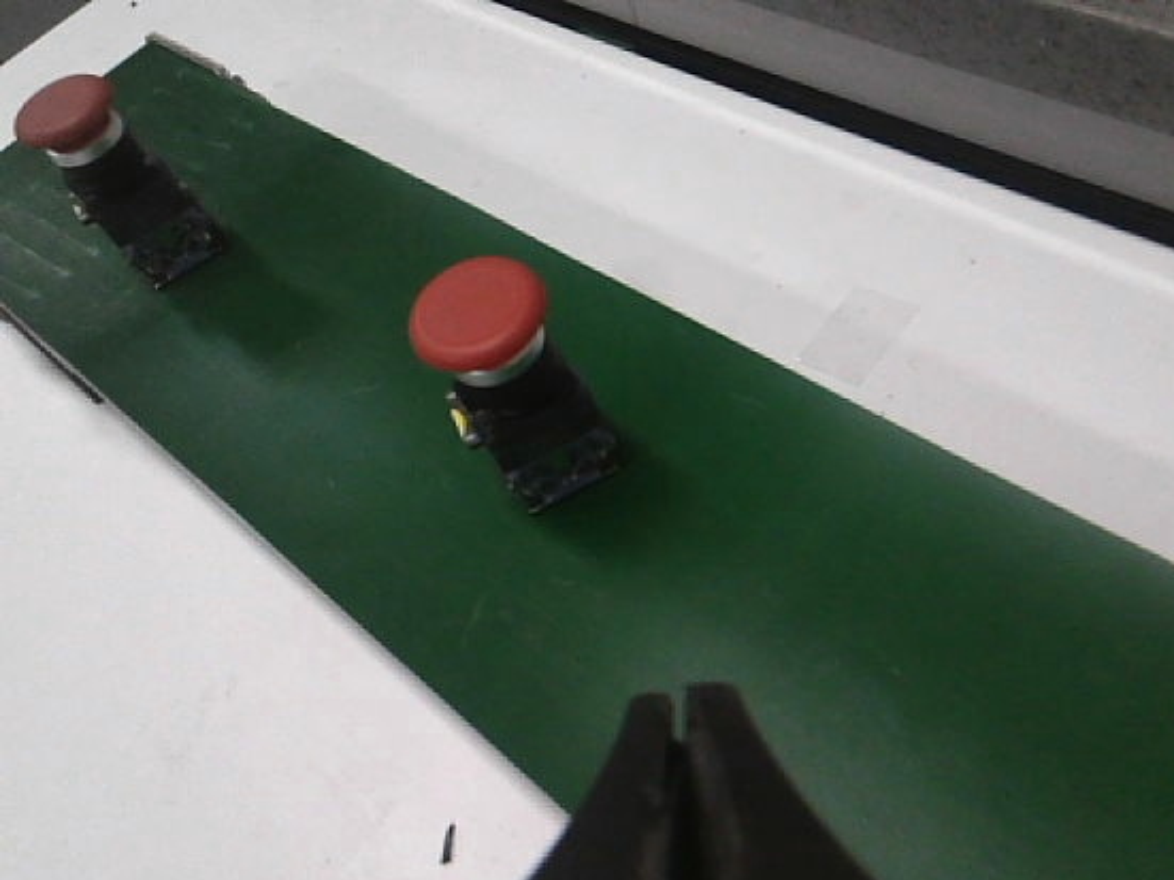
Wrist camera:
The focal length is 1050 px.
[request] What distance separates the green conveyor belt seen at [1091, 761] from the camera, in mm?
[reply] 251 mm
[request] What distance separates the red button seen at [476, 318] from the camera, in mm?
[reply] 273 mm
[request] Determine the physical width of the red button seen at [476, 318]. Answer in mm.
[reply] 36 mm
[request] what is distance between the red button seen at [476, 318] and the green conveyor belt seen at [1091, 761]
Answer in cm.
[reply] 18.7 cm
